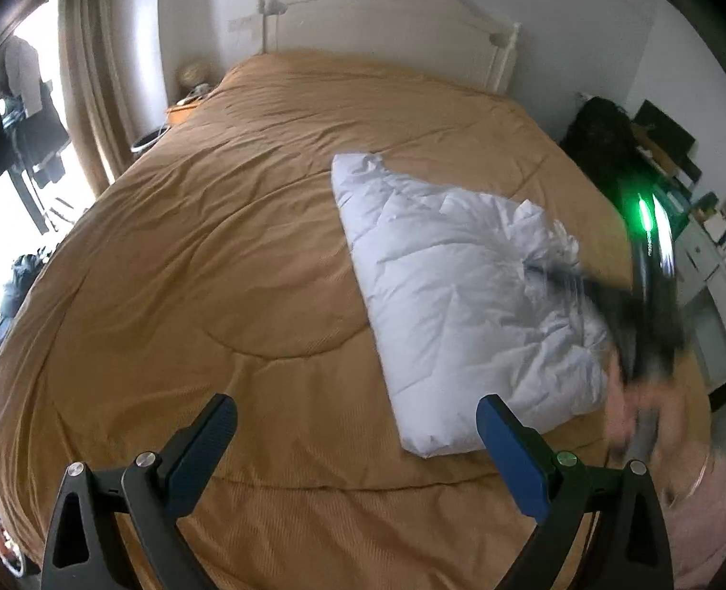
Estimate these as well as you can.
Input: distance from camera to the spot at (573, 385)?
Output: About 0.250 m.
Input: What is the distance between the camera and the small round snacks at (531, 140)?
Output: I can't tell, because I don't see any small round snacks.
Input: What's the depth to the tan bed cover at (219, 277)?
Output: About 0.387 m.
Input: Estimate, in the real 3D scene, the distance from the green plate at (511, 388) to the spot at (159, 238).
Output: I can't see the green plate here.
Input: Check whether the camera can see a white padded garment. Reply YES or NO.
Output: YES.
